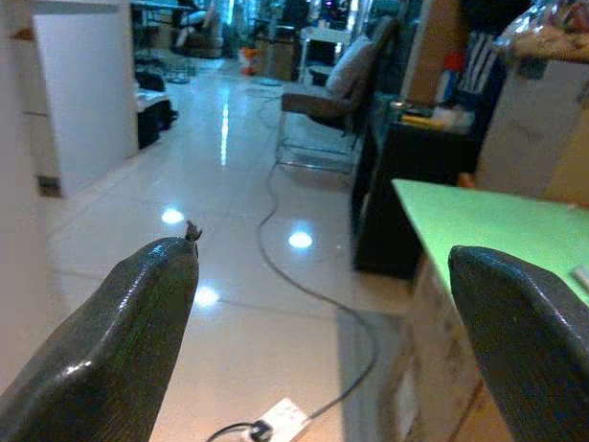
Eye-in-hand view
[request] is the surface at (x=160, y=383) behind the surface at (x=277, y=398) depth-wise
Answer in JSON.
[reply] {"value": false}
[request] Is the surface at (x=142, y=432) at less than 0.12 meters from the camera? Answer in JSON.
[reply] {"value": true}
[request] Check which of the surface at (x=477, y=267) and the surface at (x=530, y=51) is farther from the camera. Answer in JSON.
[reply] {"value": "surface at (x=530, y=51)"}
[request] What's the range from the camera to the surface at (x=513, y=88)? Answer in m. Answer in JSON.
[reply] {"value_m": 0.907}
[request] Please determine how far apart the surface at (x=142, y=432) and the surface at (x=277, y=398) are. Answer in m. Answer in JSON.
[reply] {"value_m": 0.892}
